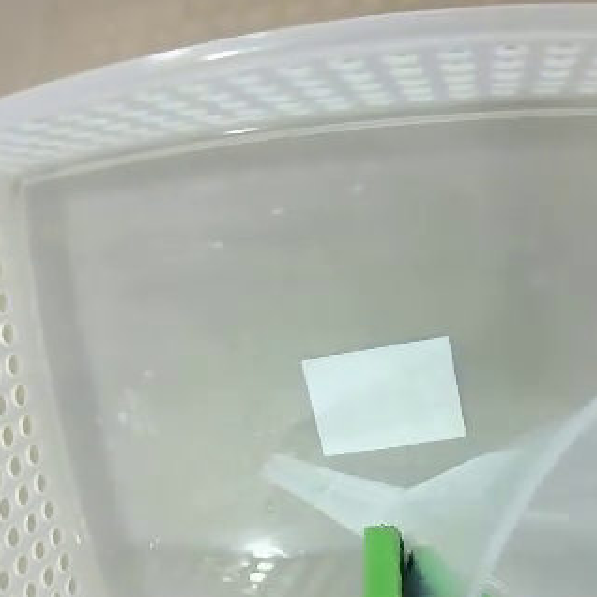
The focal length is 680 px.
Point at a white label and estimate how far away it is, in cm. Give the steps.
Position in the image: (383, 398)
Opposite edges: (312, 410), (457, 386)
Apparent size = sqrt((457 - 312)^2 + (410 - 386)^2) = 147 px
Actual size ≈ 5.1 cm
Depth = focal length * actual size / apparent size = 680 * 5.1 / 147 = 23.6 cm
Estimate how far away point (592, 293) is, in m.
0.21
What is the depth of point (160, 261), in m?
0.23
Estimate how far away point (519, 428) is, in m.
0.23
